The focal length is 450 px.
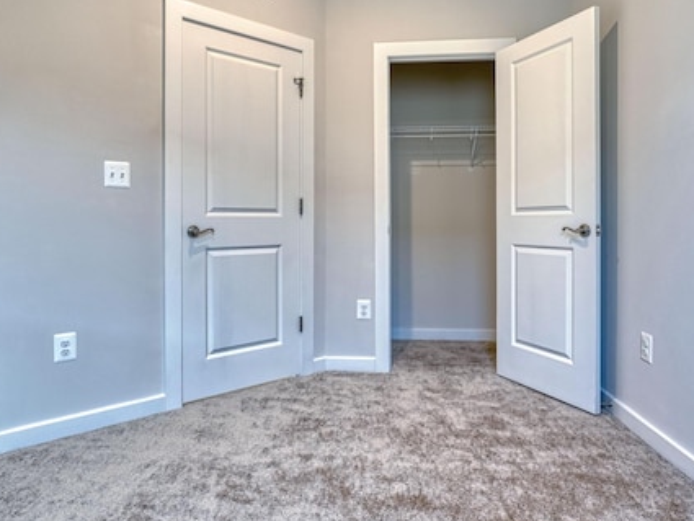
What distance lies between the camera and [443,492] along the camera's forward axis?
1537 mm

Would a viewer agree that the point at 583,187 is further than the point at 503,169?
No

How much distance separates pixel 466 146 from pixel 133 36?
8.16ft

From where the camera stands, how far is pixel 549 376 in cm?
239

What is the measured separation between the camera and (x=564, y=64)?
2.21m

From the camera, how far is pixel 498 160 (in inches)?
104

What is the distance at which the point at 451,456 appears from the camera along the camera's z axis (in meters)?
1.78

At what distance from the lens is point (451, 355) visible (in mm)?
3194

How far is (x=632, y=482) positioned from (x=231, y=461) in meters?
1.44

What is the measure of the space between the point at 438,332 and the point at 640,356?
69.5 inches

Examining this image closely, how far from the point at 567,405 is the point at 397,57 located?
2.16m

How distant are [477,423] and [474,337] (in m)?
1.62

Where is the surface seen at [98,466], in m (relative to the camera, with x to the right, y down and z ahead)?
(-0.93, 0.76, 1.70)

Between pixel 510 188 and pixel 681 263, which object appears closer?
pixel 681 263

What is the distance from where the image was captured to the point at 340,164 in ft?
9.08

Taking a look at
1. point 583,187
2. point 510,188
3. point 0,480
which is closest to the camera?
point 0,480

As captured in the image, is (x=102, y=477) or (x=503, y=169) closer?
(x=102, y=477)

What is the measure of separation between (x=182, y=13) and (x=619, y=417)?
9.22 ft

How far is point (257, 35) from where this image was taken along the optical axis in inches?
93.9

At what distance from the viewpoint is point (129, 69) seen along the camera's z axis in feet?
6.59

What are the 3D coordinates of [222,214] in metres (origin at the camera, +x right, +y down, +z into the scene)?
(-0.66, -0.25, 2.36)

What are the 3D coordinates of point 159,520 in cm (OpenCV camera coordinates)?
(-57, 78, 139)

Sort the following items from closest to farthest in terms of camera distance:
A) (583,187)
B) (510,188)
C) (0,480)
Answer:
1. (0,480)
2. (583,187)
3. (510,188)
